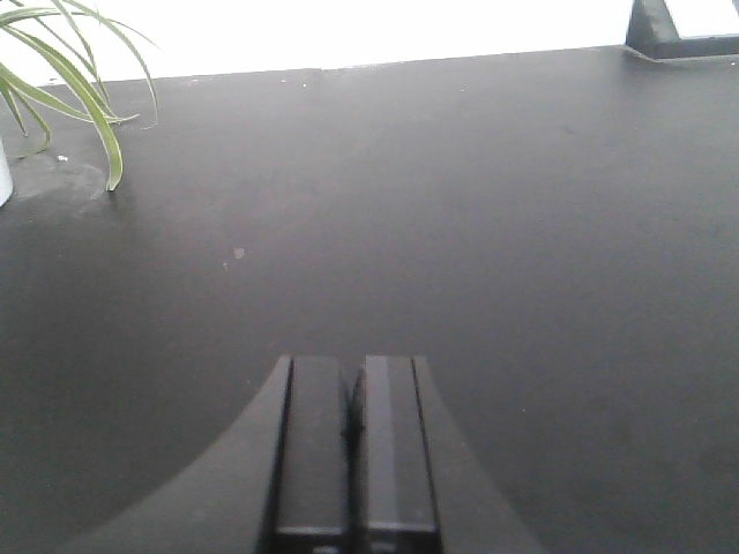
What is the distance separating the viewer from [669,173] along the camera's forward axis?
1.535 ft

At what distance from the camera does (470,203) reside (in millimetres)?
454

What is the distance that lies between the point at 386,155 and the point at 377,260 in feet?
0.603

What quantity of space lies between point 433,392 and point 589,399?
0.204 meters

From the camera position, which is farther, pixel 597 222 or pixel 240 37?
pixel 240 37

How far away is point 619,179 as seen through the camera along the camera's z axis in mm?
467

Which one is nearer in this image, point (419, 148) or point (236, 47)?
point (419, 148)

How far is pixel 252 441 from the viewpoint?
0.290 feet

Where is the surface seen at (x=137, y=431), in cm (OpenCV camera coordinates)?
(-10.7, 8.8, 28.1)

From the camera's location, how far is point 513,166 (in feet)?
1.655

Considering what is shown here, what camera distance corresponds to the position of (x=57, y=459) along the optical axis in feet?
0.882

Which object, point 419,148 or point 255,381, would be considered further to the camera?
point 419,148

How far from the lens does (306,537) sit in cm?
7.7

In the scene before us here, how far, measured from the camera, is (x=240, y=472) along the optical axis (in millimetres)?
81

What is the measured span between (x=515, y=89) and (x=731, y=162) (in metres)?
0.267

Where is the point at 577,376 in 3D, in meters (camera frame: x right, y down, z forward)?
(0.112, 0.064, 0.290)

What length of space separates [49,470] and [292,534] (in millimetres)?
238

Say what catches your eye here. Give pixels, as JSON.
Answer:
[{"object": "green plant", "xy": [71, 82]}]
